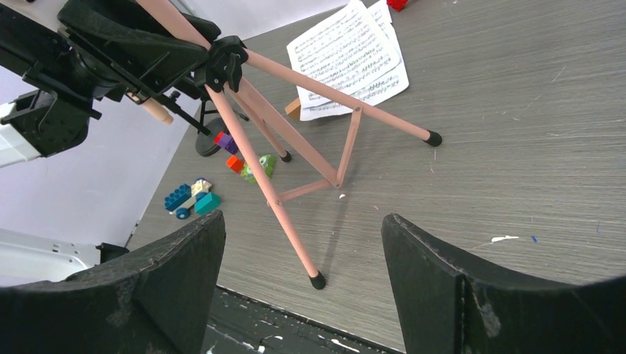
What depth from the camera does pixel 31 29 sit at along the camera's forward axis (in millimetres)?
315

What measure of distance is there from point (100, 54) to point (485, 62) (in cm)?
50.7

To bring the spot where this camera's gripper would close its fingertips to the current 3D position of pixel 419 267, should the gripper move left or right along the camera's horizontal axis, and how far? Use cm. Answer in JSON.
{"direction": "right", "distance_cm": 3.8}

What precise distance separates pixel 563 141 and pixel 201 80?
414mm

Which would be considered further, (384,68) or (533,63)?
(384,68)

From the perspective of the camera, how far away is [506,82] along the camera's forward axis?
0.45m

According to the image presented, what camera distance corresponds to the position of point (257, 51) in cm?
92.0

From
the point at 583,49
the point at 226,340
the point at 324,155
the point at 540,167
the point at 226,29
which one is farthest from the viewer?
the point at 226,29

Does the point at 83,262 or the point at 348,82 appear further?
the point at 348,82

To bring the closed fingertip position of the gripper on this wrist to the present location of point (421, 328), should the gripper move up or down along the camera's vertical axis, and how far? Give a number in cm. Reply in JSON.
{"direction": "down", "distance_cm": 2.8}

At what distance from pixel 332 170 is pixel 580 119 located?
0.32 meters

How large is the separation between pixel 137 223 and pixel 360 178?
703 mm

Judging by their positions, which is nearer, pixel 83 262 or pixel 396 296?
pixel 396 296

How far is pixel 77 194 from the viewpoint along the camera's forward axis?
2.582 feet

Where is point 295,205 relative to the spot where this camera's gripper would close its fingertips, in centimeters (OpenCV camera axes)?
(-2.1, 2.5, 41.1)

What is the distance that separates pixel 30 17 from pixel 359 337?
0.49 m

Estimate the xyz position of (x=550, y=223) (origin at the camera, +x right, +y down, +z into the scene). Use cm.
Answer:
(26.4, 4.6, 34.5)

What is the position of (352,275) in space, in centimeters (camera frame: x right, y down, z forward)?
(6.0, 13.1, 44.2)

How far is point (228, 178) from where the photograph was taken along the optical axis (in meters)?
0.70

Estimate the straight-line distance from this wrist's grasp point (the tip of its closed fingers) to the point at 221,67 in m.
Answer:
0.21

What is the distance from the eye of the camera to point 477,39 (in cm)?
51.5

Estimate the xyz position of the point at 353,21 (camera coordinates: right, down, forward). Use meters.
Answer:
(0.101, -0.365, 0.724)

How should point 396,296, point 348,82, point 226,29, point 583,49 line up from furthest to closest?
point 226,29
point 348,82
point 583,49
point 396,296

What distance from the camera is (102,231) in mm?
840

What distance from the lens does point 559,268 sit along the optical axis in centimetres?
32.3

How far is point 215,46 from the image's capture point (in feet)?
0.99

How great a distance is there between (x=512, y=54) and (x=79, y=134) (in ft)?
1.95
